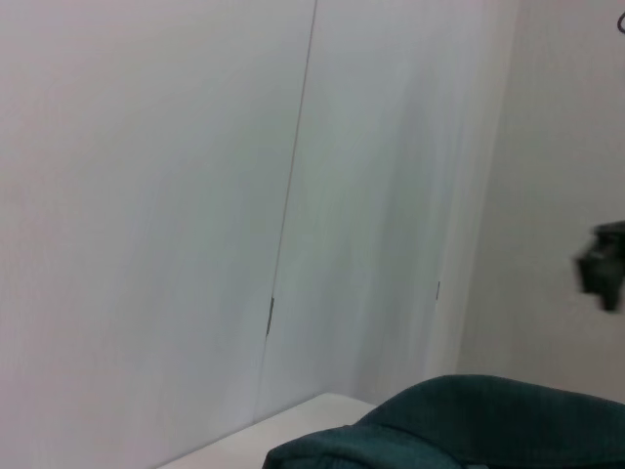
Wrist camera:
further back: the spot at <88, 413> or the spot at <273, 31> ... spot at <273, 31>
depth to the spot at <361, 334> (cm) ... 94.3
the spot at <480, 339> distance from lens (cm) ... 162.3
